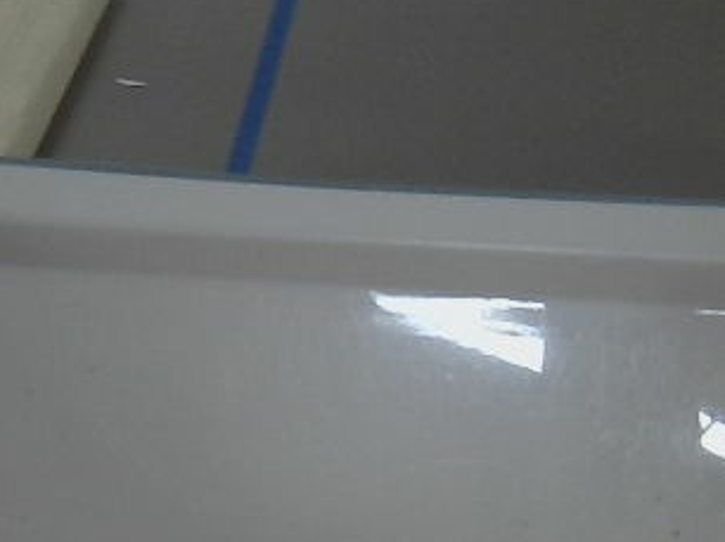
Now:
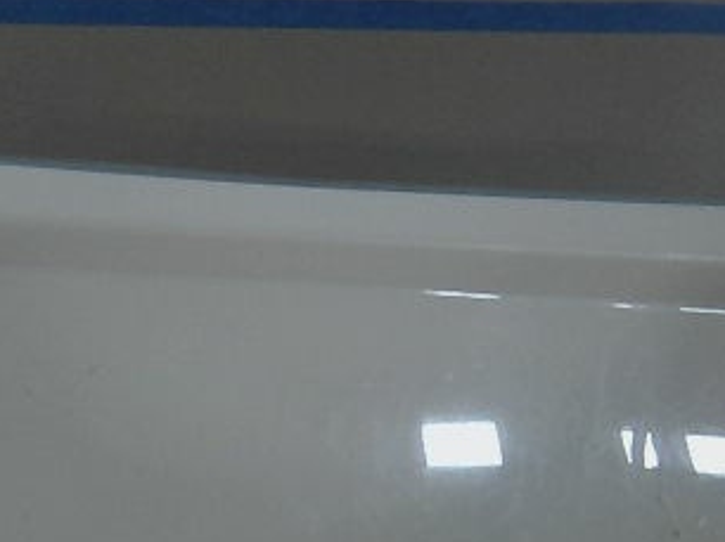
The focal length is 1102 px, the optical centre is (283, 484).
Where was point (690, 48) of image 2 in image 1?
out of view
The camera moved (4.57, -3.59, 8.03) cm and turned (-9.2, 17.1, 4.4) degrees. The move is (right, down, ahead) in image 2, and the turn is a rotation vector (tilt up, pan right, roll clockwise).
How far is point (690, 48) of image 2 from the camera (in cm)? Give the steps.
In image 1: out of view, so can't triangulate
Estimated depth ≈ 30.8 cm
